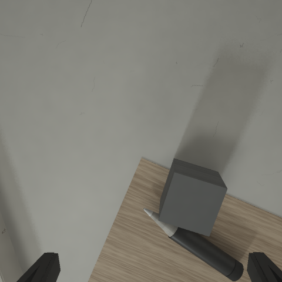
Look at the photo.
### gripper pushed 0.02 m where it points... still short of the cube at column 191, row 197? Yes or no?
yes

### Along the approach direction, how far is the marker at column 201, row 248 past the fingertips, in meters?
Around 0.064 m forward.

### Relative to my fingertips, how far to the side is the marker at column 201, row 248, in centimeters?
3.7 cm right to line up with the marker at column 201, row 248.

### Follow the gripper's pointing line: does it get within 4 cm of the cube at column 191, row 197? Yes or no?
yes

